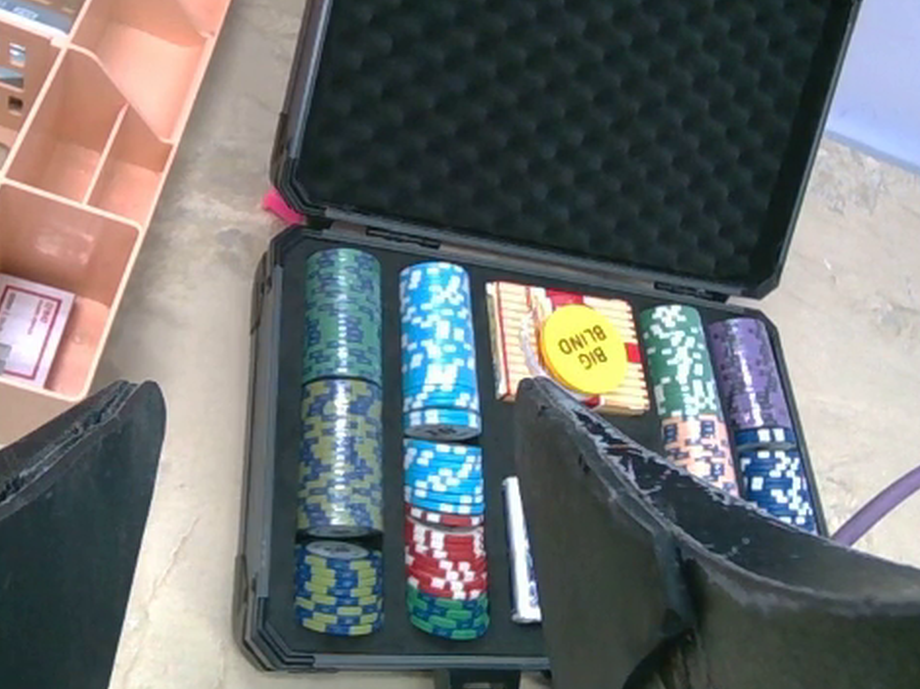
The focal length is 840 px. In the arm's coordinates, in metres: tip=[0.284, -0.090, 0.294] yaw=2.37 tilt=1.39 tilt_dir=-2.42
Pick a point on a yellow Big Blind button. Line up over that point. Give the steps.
Yellow Big Blind button: pixel (582, 347)
Where the gripper would land: (124, 618)
Offset right in the image ≈ 0.203 m
Offset up in the image ≈ 0.132 m
Image right, in the arm's axes = (cos(yaw), sin(yaw)) = (cos(2.37), sin(2.37)) = (-0.717, 0.697)
Image up, in the arm's axes = (-sin(yaw), cos(yaw)) = (-0.697, -0.717)
Move = offset right × image right + offset up × image up = 0.203 × (-0.717, 0.697) + 0.132 × (-0.697, -0.717) = (-0.238, 0.047) m
Goal = tip + move = (0.284, -0.090) + (-0.238, 0.047) = (0.046, -0.043) m
Length of the move = √((-0.238)² + 0.047²) = 0.243 m
Lined up to begin with (within 0.02 m)? 0.243 ≥ 0.02, so no
